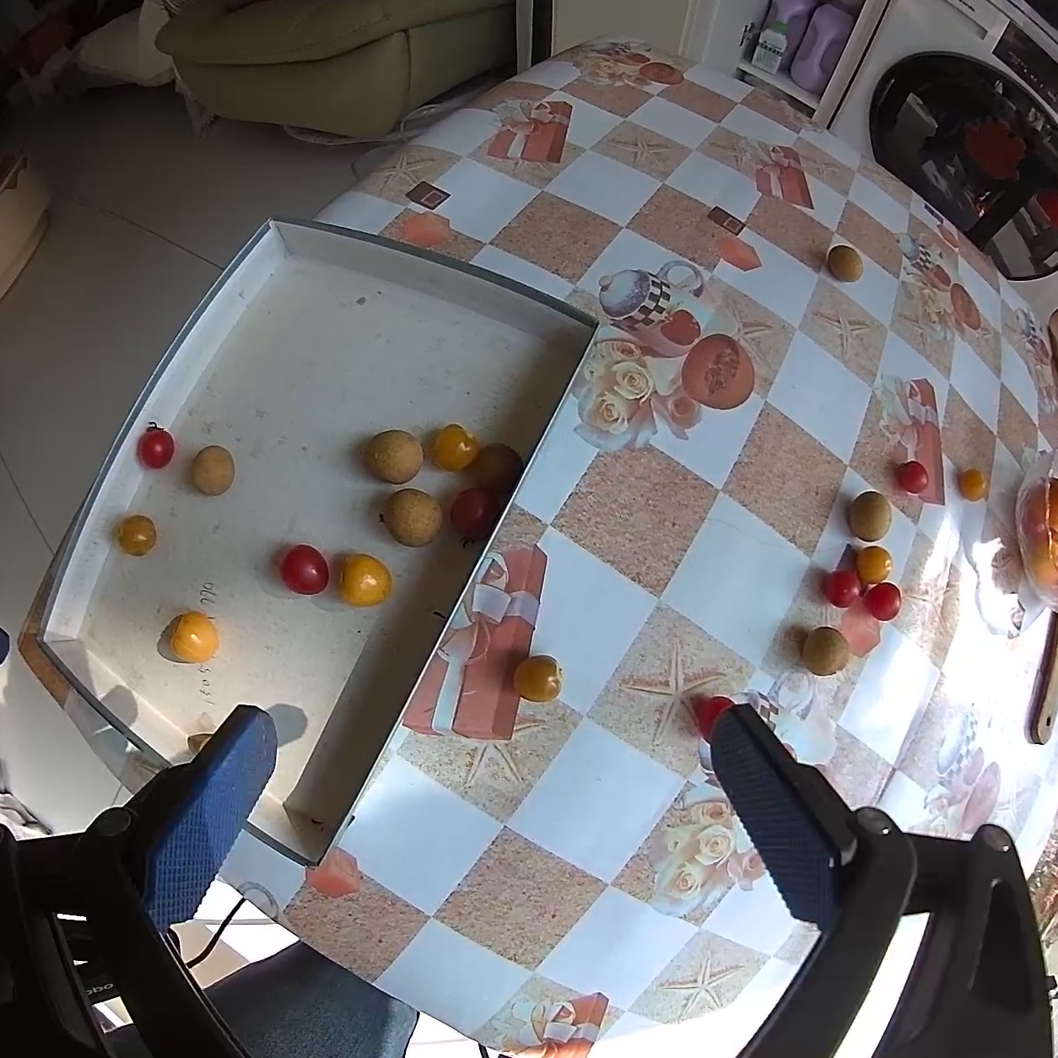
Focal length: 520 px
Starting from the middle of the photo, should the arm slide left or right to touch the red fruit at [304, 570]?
Left
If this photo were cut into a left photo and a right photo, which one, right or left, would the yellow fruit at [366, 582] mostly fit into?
Left
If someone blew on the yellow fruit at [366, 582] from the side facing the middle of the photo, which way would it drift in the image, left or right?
Left
